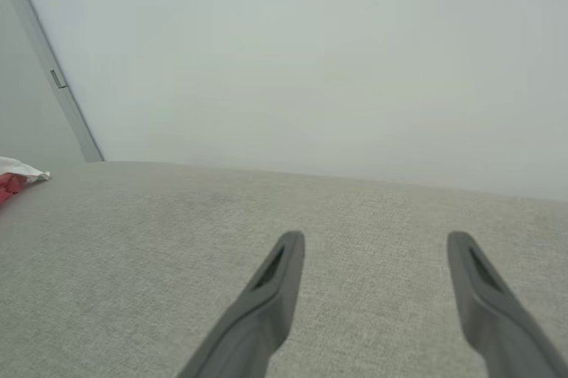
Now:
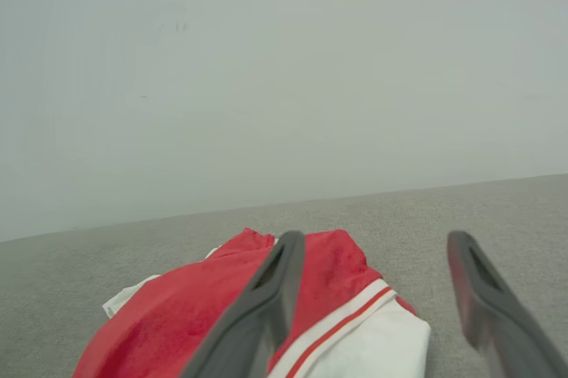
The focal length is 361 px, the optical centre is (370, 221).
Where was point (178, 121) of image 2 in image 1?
[318, 60]
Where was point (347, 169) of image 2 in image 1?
[512, 155]
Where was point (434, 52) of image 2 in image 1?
out of view
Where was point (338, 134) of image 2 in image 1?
[513, 107]
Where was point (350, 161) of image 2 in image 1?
[518, 145]
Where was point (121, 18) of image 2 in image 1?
out of view
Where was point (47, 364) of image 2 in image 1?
[108, 369]
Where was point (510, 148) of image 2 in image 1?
out of view
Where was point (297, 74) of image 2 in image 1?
[482, 17]
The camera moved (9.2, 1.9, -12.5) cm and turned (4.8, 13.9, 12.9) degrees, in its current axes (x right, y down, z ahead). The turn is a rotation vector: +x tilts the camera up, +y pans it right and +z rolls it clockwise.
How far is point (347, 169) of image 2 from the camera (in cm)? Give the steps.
In image 1: (512, 155)
Lens distortion: small
Without the rotation = (512, 155) rotated by (-4.8, -13.9, -12.9) degrees = (404, 170)
Shift in x = 404 - 347 = 57 px
Pixels from centre = 404 - 370 = 34 px
Depth = (focal length * move right - pixels from centre * move ahead) / shift = (361 * 9.2 - 34 * (-12.5)) / 57 = (3321.2 - (-425)) / 57 = 3746.2 / 57 = 65.7 cm
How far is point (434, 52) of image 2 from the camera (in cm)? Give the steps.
In image 1: out of view, so can't triangulate
Depth by eye: about 57.0 cm
